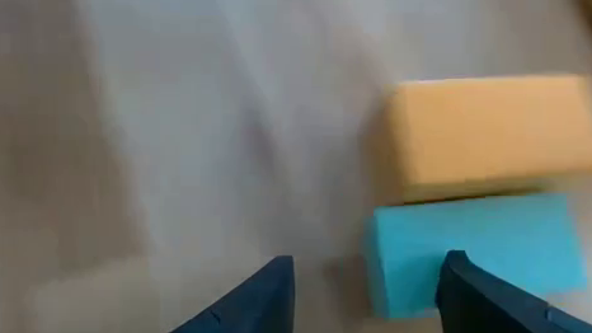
Which side should the gripper move toward to increase its distance from the tan block at [479, 136]?
=> left
To be horizontally centred in the wrist-camera photo, does the teal block at [513, 231] need to move right or left?
=> left
Moving the teal block at [513, 231] toward the tan block at [479, 136]: up or down, as seen in the picture?
=> up
